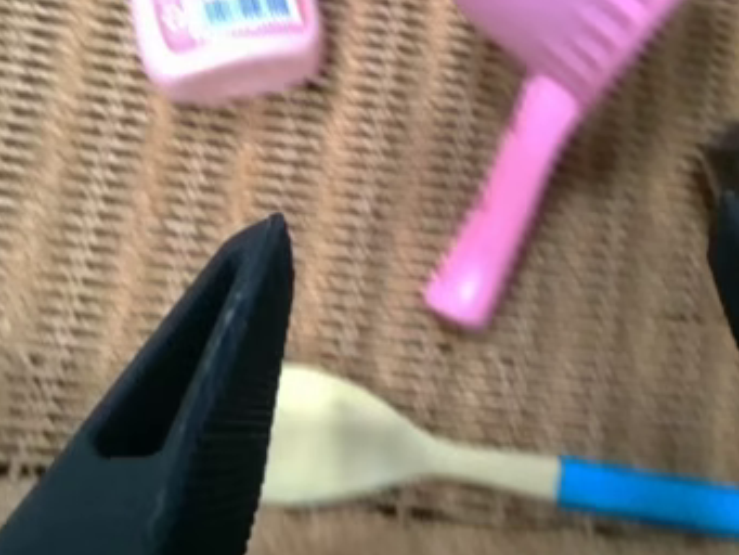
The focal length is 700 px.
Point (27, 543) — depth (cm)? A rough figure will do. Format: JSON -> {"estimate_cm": 7}
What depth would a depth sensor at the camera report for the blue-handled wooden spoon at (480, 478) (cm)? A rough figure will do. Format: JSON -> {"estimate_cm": 21}
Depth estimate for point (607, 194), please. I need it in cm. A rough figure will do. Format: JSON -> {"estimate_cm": 24}
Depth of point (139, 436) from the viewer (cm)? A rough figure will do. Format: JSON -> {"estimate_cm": 9}
